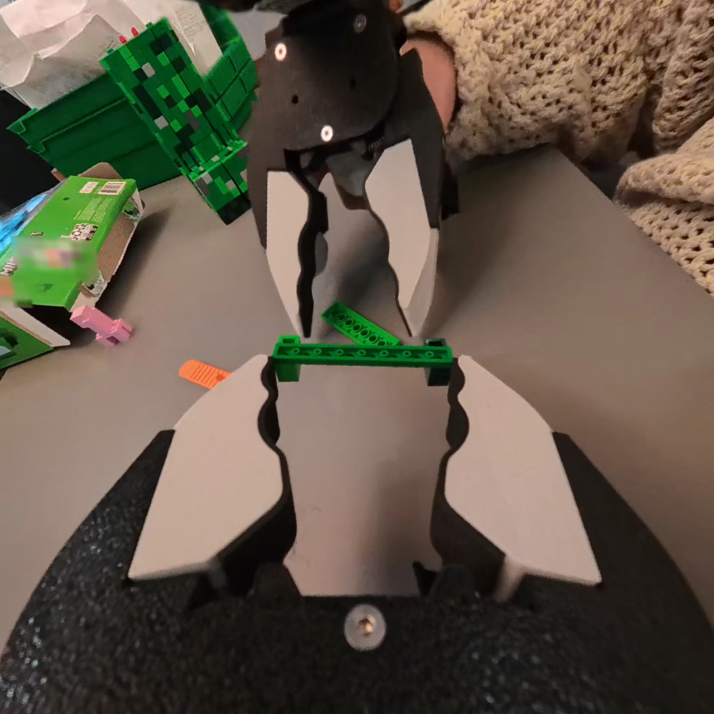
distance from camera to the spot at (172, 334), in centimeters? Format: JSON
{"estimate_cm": 31}

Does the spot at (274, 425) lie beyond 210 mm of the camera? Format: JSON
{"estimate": false}

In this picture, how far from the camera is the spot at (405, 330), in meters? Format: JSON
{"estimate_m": 0.22}

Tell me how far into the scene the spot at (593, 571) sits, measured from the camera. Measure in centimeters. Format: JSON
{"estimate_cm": 6}

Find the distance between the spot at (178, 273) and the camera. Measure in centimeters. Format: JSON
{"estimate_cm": 37}

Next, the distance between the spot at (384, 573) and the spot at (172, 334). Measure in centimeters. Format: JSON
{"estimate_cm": 26}

